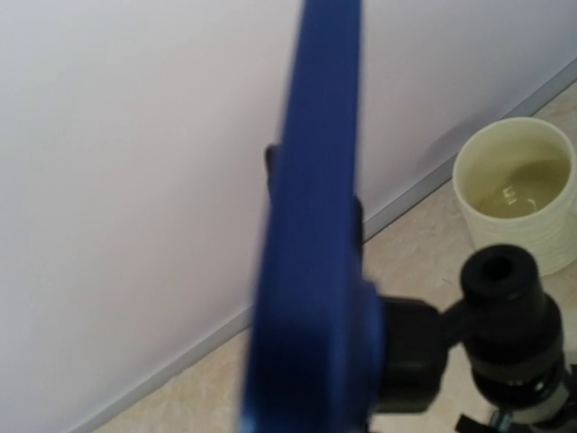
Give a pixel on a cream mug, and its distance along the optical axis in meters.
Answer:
(517,189), 0.368 meters

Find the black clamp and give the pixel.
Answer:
(410, 353)

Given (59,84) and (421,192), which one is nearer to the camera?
(59,84)

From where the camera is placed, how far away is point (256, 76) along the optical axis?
0.349 m

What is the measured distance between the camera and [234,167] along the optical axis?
1.307 ft

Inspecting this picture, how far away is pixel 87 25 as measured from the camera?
28.6 cm

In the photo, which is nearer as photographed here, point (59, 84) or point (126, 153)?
point (59, 84)

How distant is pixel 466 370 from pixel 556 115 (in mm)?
253

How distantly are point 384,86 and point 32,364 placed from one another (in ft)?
1.618

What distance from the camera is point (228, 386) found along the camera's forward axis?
0.463 metres

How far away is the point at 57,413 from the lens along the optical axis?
1.876ft

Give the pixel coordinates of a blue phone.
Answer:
(311, 226)

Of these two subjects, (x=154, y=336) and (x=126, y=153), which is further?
(x=154, y=336)

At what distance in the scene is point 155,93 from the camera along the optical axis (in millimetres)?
334

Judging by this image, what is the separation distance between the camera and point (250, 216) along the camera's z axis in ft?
1.439

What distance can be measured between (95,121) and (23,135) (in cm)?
5.7

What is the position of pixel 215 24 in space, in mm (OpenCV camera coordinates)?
(-49, -138, 314)

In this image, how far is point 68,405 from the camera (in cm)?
56.5

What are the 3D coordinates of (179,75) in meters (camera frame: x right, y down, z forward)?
(-0.078, -0.106, 0.330)

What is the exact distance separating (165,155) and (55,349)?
0.285m
